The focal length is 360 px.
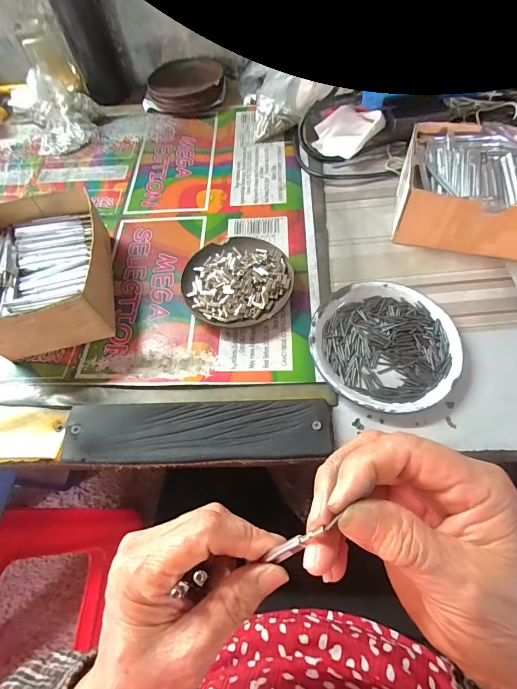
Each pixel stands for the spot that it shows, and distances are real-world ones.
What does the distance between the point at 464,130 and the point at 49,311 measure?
18.18 inches

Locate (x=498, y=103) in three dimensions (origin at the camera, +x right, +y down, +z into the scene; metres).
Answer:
(0.332, -0.333, 0.499)

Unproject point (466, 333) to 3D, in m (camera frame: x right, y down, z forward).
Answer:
(0.202, -0.010, 0.350)

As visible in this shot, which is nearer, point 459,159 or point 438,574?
point 438,574

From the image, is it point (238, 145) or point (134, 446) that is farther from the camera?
point (238, 145)

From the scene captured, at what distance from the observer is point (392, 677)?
275mm

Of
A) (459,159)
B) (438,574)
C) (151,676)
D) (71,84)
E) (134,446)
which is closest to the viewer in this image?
(438,574)

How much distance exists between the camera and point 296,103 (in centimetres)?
48.0

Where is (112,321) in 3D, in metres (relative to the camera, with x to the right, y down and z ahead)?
(-0.149, -0.024, 0.369)

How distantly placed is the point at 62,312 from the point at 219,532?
240 millimetres

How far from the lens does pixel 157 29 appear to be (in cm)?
54.8

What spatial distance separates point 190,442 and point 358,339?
0.18 meters

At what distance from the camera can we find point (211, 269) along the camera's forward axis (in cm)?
38.3

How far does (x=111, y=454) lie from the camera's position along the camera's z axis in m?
0.31

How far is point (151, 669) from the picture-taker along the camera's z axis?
16.0 centimetres

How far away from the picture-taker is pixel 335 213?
1.441 ft

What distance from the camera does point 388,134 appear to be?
48.8 centimetres

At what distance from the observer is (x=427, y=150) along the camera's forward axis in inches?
15.30

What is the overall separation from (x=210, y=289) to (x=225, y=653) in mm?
315

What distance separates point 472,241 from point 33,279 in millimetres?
459

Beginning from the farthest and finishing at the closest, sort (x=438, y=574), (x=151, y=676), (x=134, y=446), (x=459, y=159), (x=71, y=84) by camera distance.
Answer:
(x=71, y=84), (x=459, y=159), (x=134, y=446), (x=151, y=676), (x=438, y=574)

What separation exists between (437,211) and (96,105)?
51.0cm

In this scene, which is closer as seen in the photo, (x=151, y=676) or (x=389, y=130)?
(x=151, y=676)
